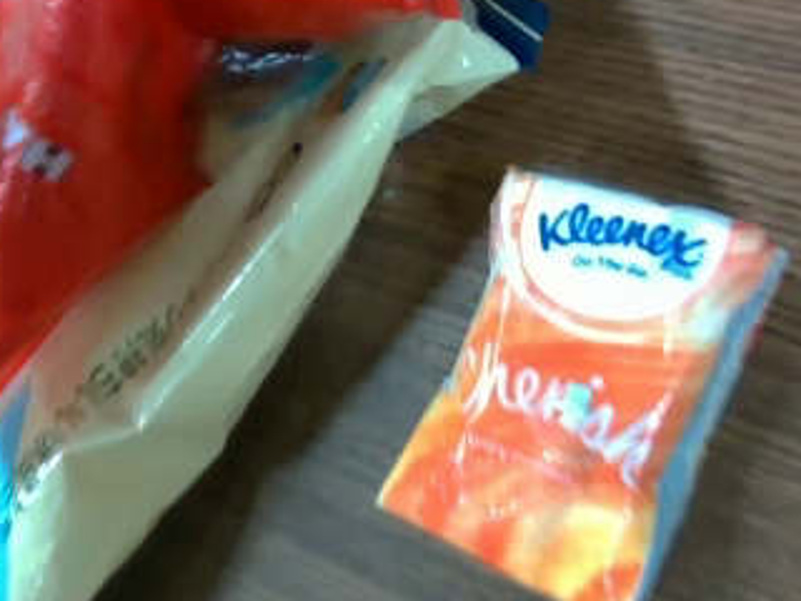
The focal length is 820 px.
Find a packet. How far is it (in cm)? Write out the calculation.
Pixel: (549, 464)
Opposite edges: (505, 573), (652, 203)
Size in the image = sqrt((652 - 505)^2 + (573 - 203)^2) = 398 px
Actual size: about 7.1 cm
Distance from the camera = focal length * actual size / size in the image = 820 * 7.1 / 398 = 14.6 cm
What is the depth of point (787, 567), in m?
0.156
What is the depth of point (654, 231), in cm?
14.0
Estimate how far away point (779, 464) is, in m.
0.158
